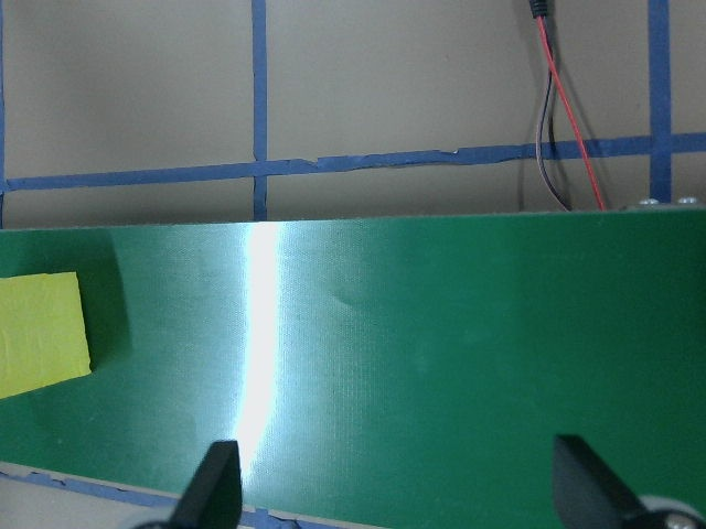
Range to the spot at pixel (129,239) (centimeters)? Roughly 29.6 centimeters from the viewpoint.
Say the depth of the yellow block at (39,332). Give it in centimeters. Maybe 28.6 centimeters.
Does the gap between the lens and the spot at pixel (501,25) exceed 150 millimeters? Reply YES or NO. YES
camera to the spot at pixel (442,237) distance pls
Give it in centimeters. Estimated at 23.9 centimeters.
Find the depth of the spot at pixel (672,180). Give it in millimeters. 270 millimeters from the camera.
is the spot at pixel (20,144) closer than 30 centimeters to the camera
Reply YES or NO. NO
